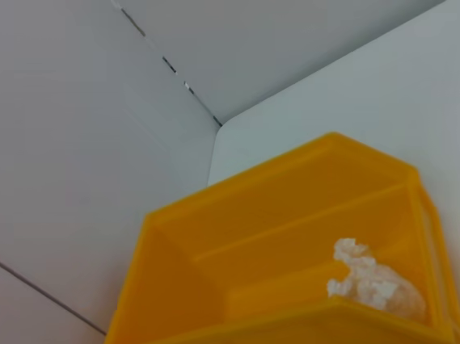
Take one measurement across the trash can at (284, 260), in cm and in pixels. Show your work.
True size: about 22.6 cm
Opposite edges: (132, 260), (449, 260)
Apparent size = 449 - 132 = 317 px
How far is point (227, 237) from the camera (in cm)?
40.7
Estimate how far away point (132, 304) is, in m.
0.36
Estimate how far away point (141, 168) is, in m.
0.54
